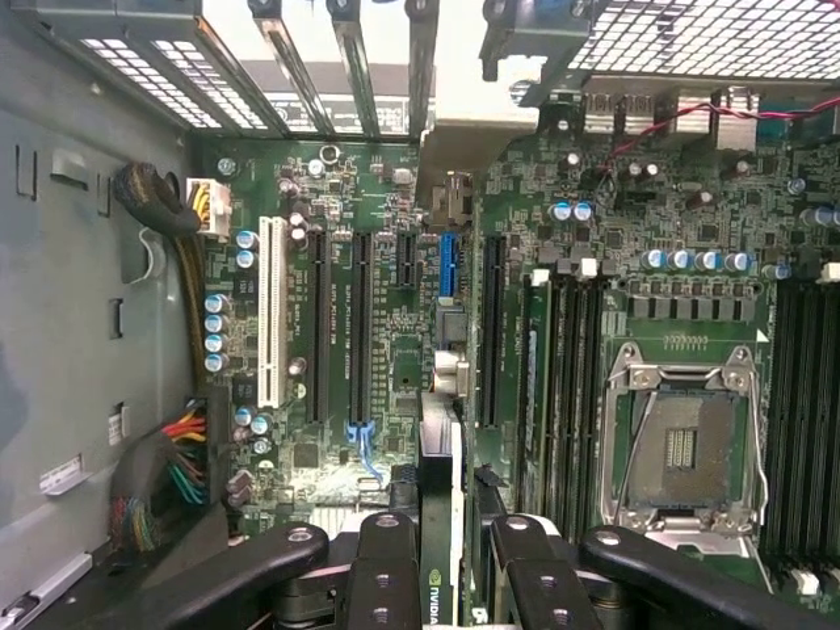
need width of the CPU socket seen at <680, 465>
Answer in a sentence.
A grasp on the CPU socket seen at <680, 465> requires a jaw opening of about 7.8 cm.
